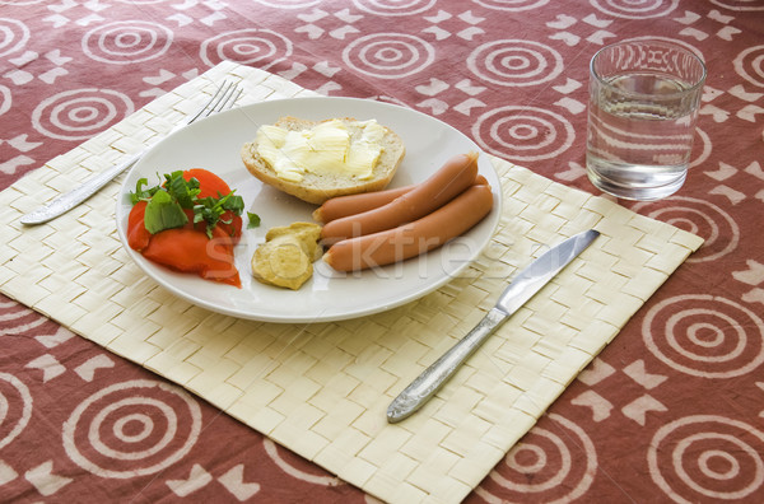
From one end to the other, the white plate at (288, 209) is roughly 26.0 centimeters.
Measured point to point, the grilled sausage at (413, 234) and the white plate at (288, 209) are 11.2 centimeters apart.
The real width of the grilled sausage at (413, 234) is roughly 2.1 centimeters.
